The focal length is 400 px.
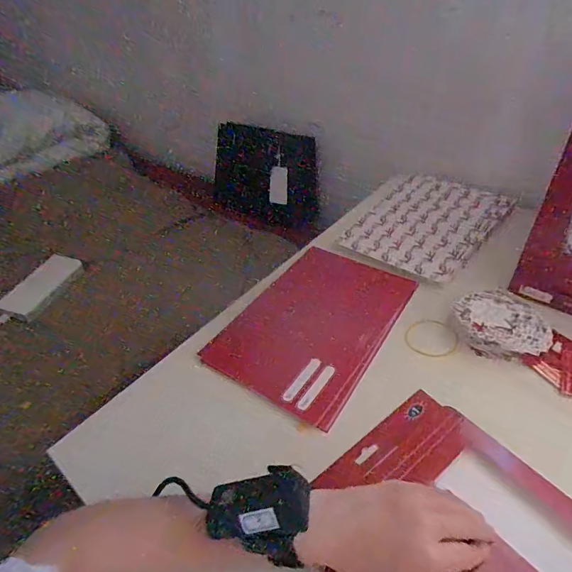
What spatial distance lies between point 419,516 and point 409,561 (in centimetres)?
3.2

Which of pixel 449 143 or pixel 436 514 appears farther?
pixel 449 143

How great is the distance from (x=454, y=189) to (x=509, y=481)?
19.97 inches

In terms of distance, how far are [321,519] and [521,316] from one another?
323mm

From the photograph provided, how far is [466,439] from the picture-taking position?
388 mm

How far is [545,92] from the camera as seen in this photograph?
67.4 centimetres

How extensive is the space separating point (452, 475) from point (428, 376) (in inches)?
4.32

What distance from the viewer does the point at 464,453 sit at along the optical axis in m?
0.38

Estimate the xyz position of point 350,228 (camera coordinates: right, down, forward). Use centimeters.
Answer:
(10.5, -9.4, 65.5)

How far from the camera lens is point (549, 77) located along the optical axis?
2.171 feet

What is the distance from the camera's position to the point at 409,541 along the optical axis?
11.63 inches

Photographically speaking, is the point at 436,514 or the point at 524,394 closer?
the point at 436,514

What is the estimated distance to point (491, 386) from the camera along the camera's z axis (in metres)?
0.43

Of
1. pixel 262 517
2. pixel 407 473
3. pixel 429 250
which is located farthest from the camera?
pixel 429 250

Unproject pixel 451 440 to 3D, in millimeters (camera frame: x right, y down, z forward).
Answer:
(160, 149, 389)

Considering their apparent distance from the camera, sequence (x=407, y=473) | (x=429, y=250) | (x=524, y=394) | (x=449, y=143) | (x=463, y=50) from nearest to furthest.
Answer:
(x=407, y=473)
(x=524, y=394)
(x=429, y=250)
(x=463, y=50)
(x=449, y=143)

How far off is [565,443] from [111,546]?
1.331ft

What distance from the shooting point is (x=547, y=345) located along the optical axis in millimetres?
446

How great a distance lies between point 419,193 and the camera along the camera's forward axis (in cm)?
71.6

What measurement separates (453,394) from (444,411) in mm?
26

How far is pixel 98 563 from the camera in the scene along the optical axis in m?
0.29

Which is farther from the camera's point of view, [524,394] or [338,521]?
[524,394]

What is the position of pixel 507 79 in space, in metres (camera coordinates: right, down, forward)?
(0.379, -0.353, 0.689)
